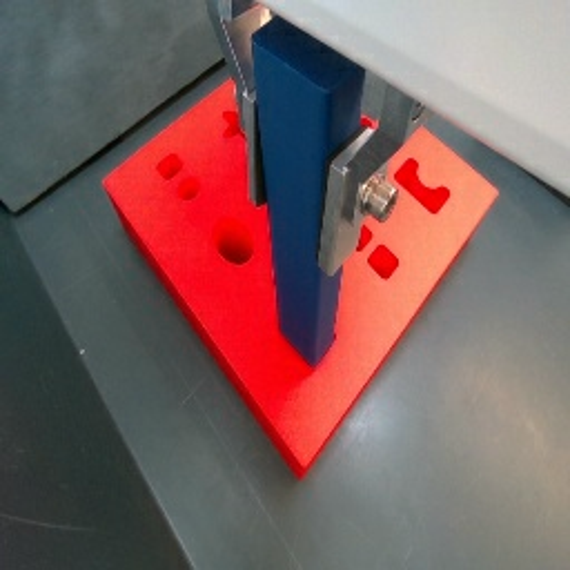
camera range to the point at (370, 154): 112 millimetres
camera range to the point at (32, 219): 326 millimetres
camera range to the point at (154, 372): 271 millimetres
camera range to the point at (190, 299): 241 millimetres
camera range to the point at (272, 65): 105 millimetres
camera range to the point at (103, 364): 274 millimetres
